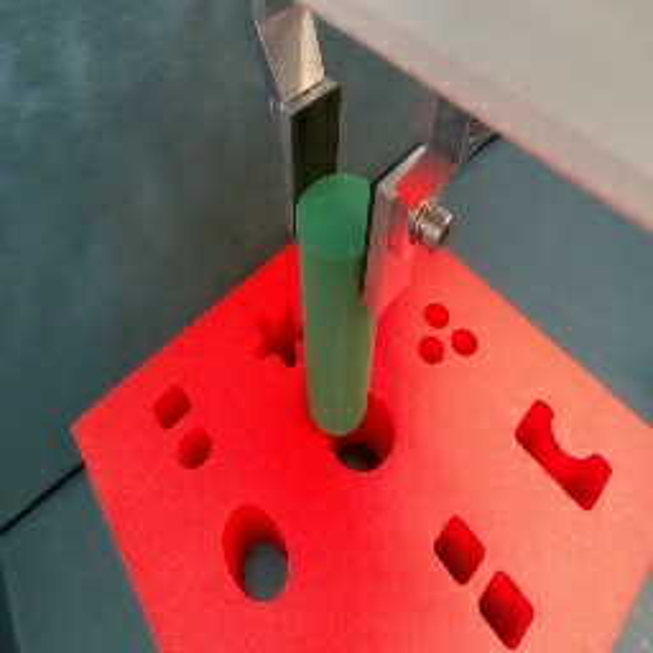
The surface at 424,529 is how far from the camera?
A) 19cm
B) 11cm
A) 19cm
Judge whether the surface at 177,422 lies more than 50cm away from the camera.
A) Yes
B) No
B) No
Tell me the distance from the viewpoint to the surface at 299,575.
A) 56cm
B) 32cm
C) 10cm
D) 18cm
D) 18cm
Can you tell how far the surface at 297,350 is from the camera?
A) 47cm
B) 33cm
C) 24cm
C) 24cm
